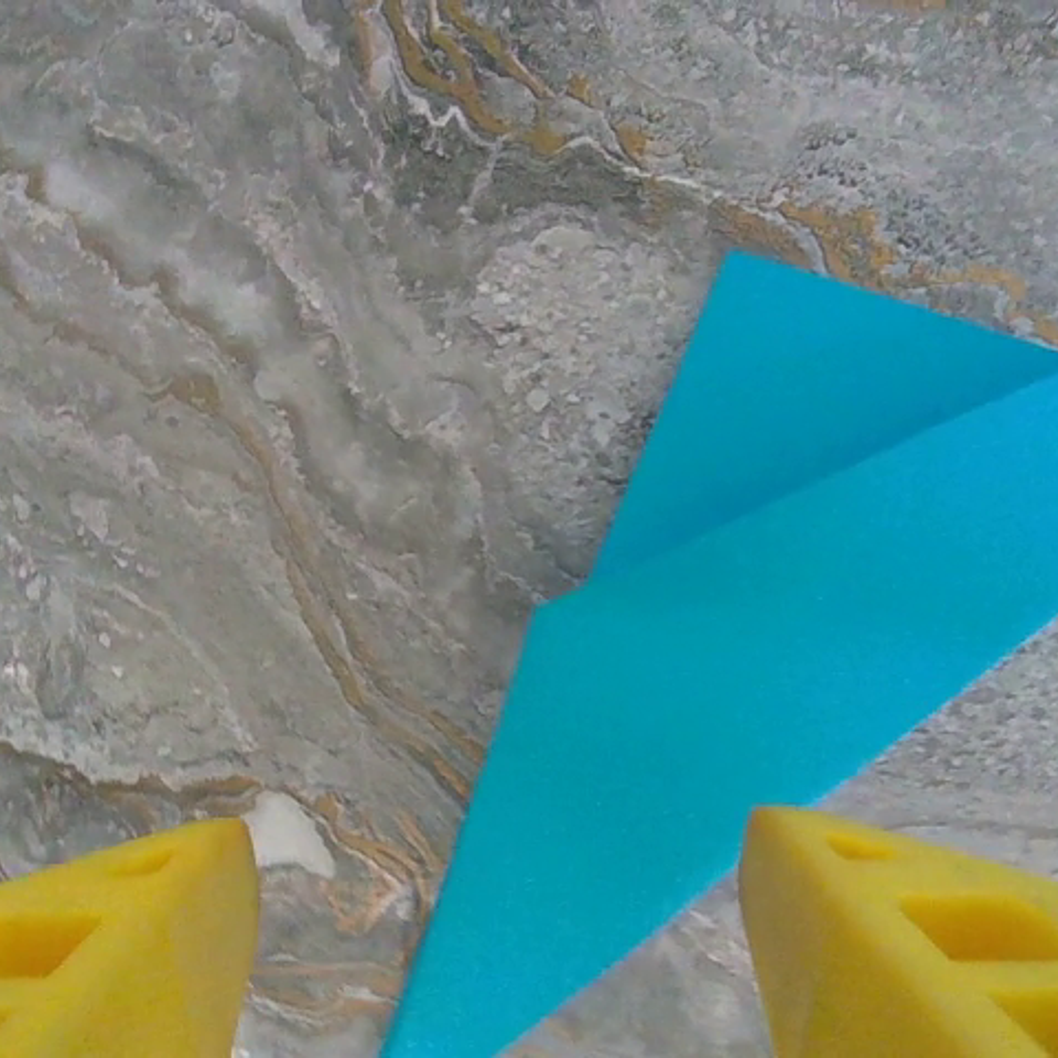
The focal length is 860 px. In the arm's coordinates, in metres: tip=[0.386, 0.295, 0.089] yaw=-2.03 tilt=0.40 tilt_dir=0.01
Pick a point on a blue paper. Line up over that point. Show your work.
Blue paper: pixel (880, 486)
Where the gripper would land: (557, 709)
Error right in the image ≈ 0.051 m
Error up in the image ≈ 0.037 m
Image right, in the arm's axes = (cos(yaw), sin(yaw)) = (cos(-2.03), sin(-2.03)) = (-0.443, -0.896)
Image up, in the arm's axes = (-sin(yaw), cos(yaw)) = (0.896, -0.443)
Move = error right × image right + error up × image up = 0.051 × (-0.443, -0.896) + 0.037 × (0.896, -0.443) = (0.011, -0.062) m
Goal = tip + move = (0.386, 0.295) + (0.011, -0.062) = (0.397, 0.233) m
Length of the move = √(0.011² + (-0.062)²) = 0.063 m
Already lined up (within 0.02 m)? 0.063 ≥ 0.02, so no
